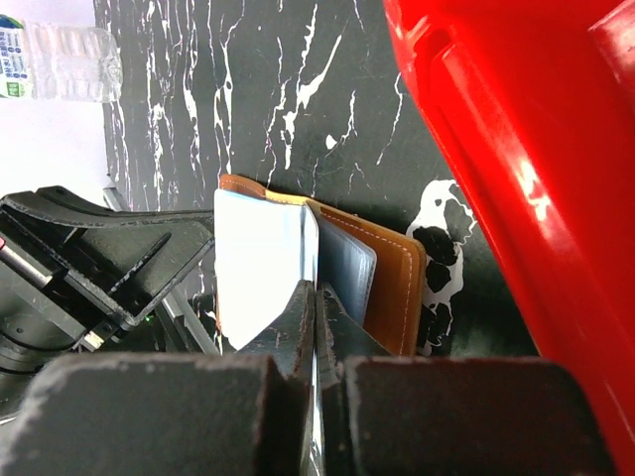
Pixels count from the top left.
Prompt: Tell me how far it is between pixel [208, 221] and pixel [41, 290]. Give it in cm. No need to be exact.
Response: About 10 cm.

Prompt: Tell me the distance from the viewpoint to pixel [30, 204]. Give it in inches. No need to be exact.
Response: About 8 in.

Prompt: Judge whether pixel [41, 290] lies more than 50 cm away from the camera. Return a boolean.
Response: False

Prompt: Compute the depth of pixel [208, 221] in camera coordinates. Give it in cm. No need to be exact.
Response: About 23 cm.

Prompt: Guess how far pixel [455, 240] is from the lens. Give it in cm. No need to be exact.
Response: About 12 cm.

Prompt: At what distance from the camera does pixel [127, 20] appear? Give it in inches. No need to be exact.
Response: About 14 in.

